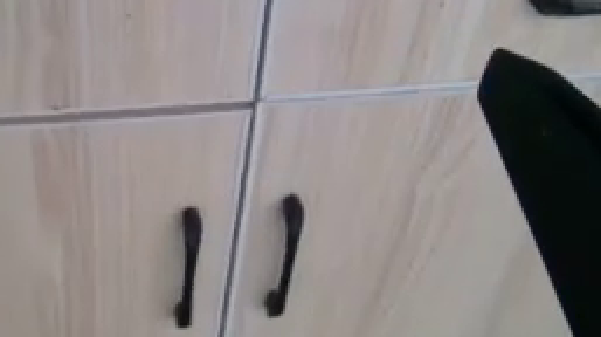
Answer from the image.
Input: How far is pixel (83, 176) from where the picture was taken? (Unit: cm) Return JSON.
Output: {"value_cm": 51.9}
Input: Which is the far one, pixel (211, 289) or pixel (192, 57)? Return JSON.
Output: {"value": "pixel (211, 289)"}
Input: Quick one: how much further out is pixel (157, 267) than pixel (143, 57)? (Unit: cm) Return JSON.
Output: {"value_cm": 15.4}
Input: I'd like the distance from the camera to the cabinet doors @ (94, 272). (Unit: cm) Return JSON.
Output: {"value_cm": 59.4}
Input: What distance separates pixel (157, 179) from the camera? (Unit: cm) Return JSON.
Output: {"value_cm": 54.4}
